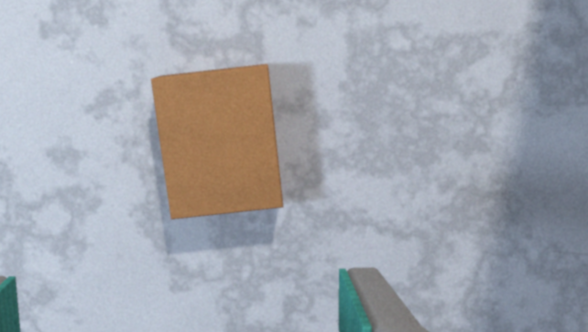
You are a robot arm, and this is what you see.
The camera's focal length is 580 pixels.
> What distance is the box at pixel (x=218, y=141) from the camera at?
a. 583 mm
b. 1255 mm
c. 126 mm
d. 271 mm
d
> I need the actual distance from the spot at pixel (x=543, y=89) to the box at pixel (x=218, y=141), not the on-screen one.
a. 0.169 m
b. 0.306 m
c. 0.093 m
a
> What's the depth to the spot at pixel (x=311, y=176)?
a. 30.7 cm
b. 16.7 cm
a
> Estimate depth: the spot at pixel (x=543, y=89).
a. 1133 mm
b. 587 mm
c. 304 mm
c
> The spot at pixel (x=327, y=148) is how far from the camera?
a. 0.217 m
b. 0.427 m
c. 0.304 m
c
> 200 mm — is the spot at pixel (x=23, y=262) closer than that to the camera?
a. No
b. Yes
a
